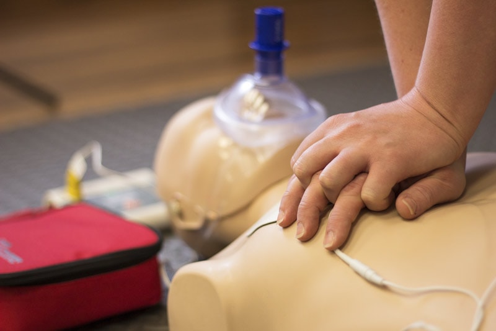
Q: What's the depth to the aed training device seen at column 110, row 190?
A: Roughly 118.6 centimeters.
Q: For this image, determine the depth of point column 99, row 277.
A: Roughly 88.9 centimeters.
Q: Would you say point column 132, row 130 is behind point column 219, row 177, depth-wise, from the camera's view? (yes/no)
A: Yes.
